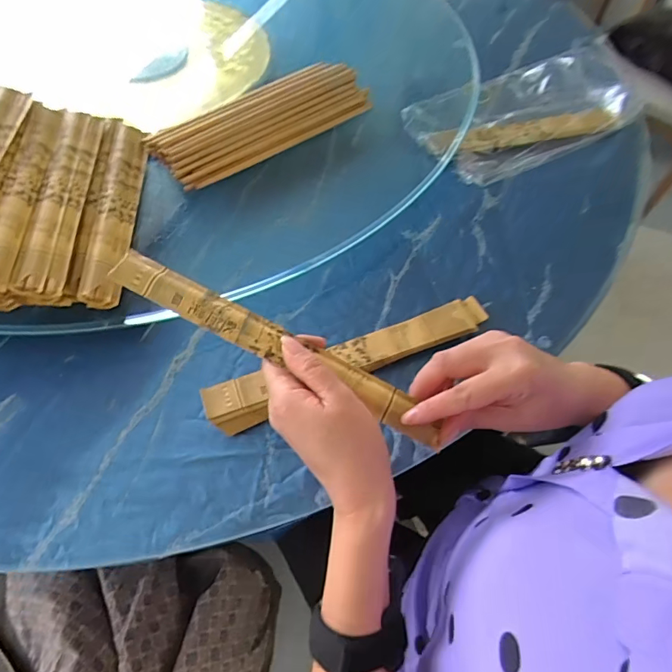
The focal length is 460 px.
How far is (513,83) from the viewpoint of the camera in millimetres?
659

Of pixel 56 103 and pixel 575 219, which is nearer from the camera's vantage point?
pixel 575 219

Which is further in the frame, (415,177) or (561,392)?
(415,177)

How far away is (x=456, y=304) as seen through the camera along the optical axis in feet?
1.538

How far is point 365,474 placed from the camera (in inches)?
11.18

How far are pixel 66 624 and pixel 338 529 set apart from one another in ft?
1.317

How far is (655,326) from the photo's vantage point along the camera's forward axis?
85.9 cm

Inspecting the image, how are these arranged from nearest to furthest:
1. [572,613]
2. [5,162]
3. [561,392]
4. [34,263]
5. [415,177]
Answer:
[572,613], [561,392], [34,263], [5,162], [415,177]

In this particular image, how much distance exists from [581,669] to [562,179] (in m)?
0.549

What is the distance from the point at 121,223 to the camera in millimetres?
486

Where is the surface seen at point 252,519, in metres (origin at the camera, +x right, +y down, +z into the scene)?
(-0.068, 0.149, 0.377)

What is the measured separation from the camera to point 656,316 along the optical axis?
0.858 meters

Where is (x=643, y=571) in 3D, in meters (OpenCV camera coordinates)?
(0.125, 0.096, 0.188)

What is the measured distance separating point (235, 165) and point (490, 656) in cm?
51.1

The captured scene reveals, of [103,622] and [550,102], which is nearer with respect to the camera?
[103,622]

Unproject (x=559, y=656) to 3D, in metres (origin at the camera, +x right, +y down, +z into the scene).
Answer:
(0.095, 0.136, 0.197)

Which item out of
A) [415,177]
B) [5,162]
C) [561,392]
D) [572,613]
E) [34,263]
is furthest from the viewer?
[415,177]

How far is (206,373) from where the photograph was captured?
1.433 ft

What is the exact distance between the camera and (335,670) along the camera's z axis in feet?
0.888

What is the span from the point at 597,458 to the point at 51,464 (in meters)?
0.422

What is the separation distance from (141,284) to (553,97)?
61.0cm

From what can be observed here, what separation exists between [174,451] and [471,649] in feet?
0.896

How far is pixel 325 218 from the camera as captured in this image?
1.832 ft
